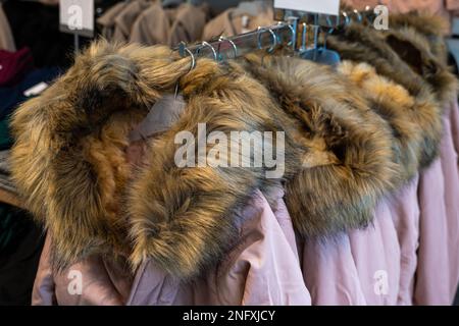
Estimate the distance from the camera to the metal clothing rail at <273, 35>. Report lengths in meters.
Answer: 2.00 metres
